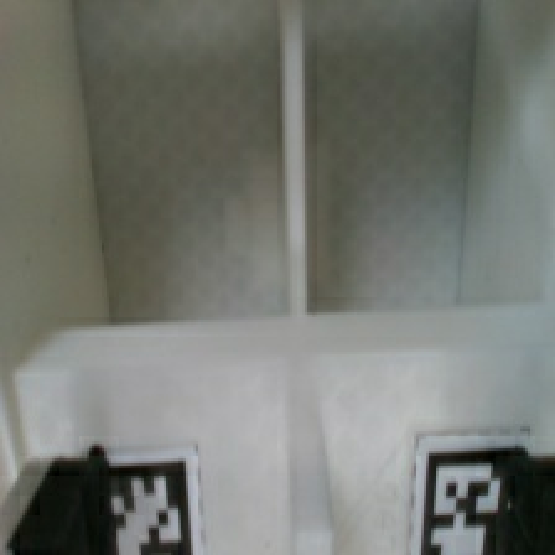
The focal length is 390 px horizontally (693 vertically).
Prompt: How much distance separates the camera from the spot at pixel <179, 519>?
Response: approximately 8.3 centimeters

Prompt: Need depth of the spot at pixel <55, 400> from the camera.
Response: approximately 7.2 centimeters

Prompt: Range to the spot at pixel <365, 132>?
Response: approximately 12.8 centimeters

Prompt: the spot at pixel <120, 370> further than 3.2 centimeters from cam
Response: yes

Prompt: How far does the camera sit from the spot at pixel <501, 457>?
Response: approximately 8.9 centimeters

